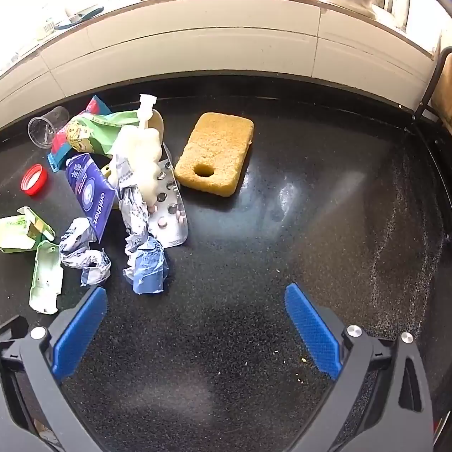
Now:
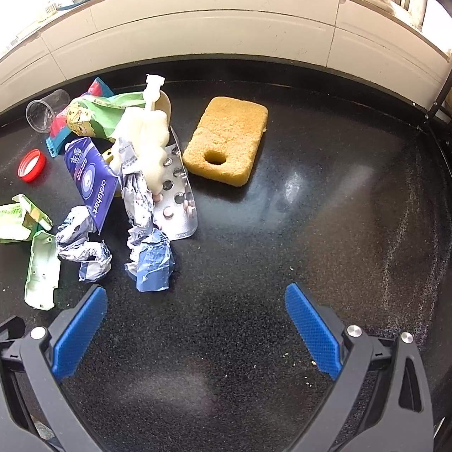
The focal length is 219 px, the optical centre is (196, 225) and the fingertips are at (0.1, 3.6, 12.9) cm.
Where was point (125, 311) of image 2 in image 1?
[124, 314]
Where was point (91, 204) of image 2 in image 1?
[91, 216]
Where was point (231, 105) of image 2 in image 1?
[219, 120]
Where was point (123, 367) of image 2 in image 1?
[122, 367]
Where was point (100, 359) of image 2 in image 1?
[100, 360]
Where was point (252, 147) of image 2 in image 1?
[238, 159]
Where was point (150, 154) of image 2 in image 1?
[144, 169]
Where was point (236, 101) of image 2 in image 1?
[223, 116]
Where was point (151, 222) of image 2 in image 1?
[146, 231]
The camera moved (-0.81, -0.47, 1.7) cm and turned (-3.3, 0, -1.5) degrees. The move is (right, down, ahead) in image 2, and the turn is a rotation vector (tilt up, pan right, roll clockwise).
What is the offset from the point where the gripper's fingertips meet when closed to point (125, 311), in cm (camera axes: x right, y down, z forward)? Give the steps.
Same point in image 1: (124, 314)
Lens distortion: too large to triangulate
Estimated depth ≈ 18.2 cm
Right of the camera ≈ -6.5 cm
Down from the camera ≈ 7.8 cm
Offset = (right, down, depth) − fingertips = (-6.5, 7.8, 18.2) − (0.1, 3.6, 12.9) = (-6.6, 4.2, 5.3) cm
Between the fingers? no
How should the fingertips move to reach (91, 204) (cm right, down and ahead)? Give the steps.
Same point in image 1: (91, 216)
Lens distortion: too large to triangulate
Estimated depth ≈ 19.0 cm
Right of the camera ≈ -10.0 cm
Down from the camera ≈ -2.0 cm
Offset = (right, down, depth) − fingertips = (-10.0, -2.0, 19.0) − (0.1, 3.6, 12.9) = (-10.1, -5.6, 6.1) cm
Between the fingers? no
